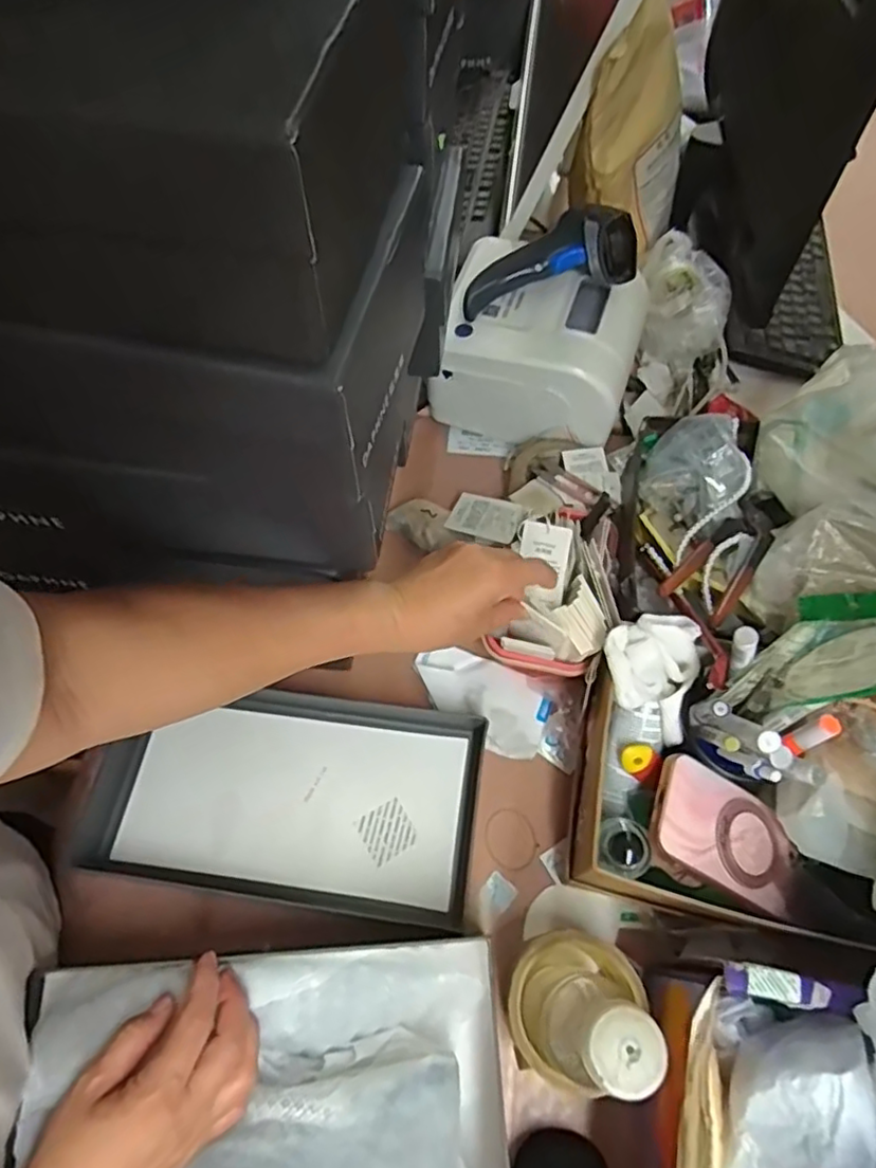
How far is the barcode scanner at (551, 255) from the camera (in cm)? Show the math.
Edges: (465, 290), (637, 248)
Actual size ≈ 16.6 cm
Size in the image = √((637 - 465)² + (290 - 248)²) = 177 px
Focal length ≈ 670 px
Depth = focal length × actual size / size in the image = 670 × 16.6 / 177 = 62.8 cm
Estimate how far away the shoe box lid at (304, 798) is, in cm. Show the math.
Edges: (95, 761), (474, 827)
Actual size ≈ 31.4 cm
Size in the image = √((474 - 95)² + (827 - 761)²) = 385 px
Depth = focal length × actual size / size in the image = 670 × 31.4 / 385 = 54.6 cm
